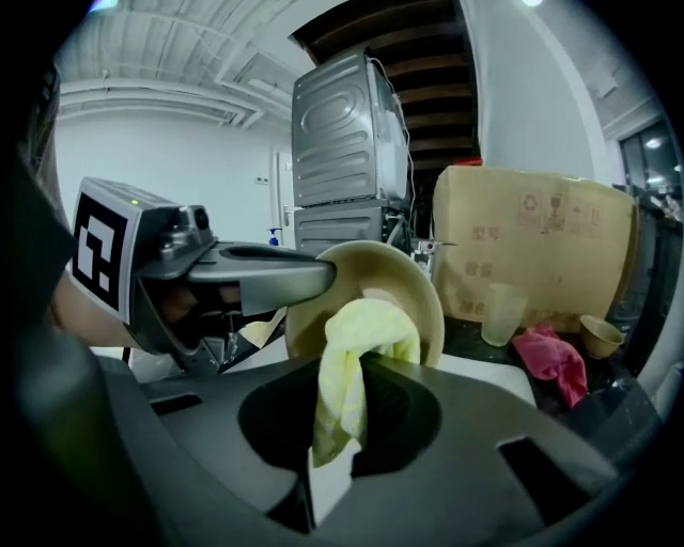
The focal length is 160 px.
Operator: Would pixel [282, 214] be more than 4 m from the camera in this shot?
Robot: no
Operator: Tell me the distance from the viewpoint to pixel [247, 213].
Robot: 189.4 cm
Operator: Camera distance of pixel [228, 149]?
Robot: 146.1 cm
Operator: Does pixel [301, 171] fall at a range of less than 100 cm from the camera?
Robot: yes
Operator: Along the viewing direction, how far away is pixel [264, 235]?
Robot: 216.0 cm
